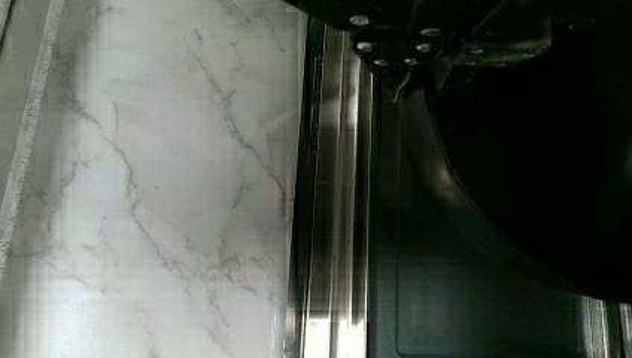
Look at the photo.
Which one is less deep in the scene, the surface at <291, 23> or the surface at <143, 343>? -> Pretty sure it's the surface at <143, 343>.
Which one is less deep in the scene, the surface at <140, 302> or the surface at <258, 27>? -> Pretty sure it's the surface at <140, 302>.
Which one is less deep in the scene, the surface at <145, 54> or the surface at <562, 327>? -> Pretty sure it's the surface at <145, 54>.
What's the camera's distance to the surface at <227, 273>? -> The surface at <227, 273> sits about 256 millimeters away.
